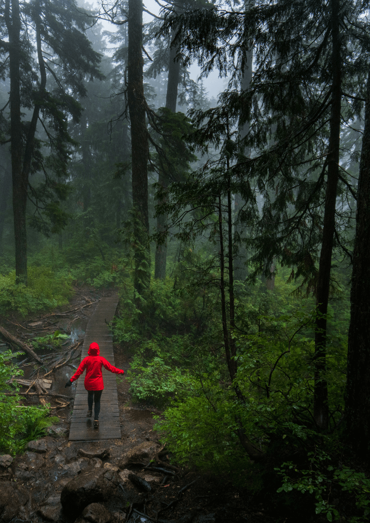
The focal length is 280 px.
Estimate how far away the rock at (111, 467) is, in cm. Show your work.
Edge pixels: (103, 467), (119, 468)
Real size ~ 25.6 cm
Size in the image = sqrt((119 - 103)**2 + (468 - 467)**2) = 16 px
Distance from the camera = focal length * real size / size in the image = 280 * 25.6 / 16 = 448.0 cm
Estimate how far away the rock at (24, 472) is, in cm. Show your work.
Edge pixels: (14, 474), (33, 474)
Real size ~ 27.7 cm
Size in the image = 33 - 14 = 19 px
Distance from the camera = focal length * real size / size in the image = 280 * 27.7 / 19 = 408.2 cm
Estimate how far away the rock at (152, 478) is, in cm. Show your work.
Edge pixels: (143, 476), (161, 480)
Real size ~ 25.6 cm
Size in the image = sqrt((161 - 143)**2 + (480 - 476)**2) = 18 px
Distance from the camera = focal length * real size / size in the image = 280 * 25.6 / 18 = 398.2 cm
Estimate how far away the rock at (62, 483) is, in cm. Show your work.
Edge pixels: (68, 477), (56, 491)
Real size ~ 26.3 cm
Size in the image = sqrt((68 - 56)**2 + (491 - 477)**2) = 18 px
Distance from the camera = focal length * real size / size in the image = 280 * 26.3 / 18 = 409.1 cm
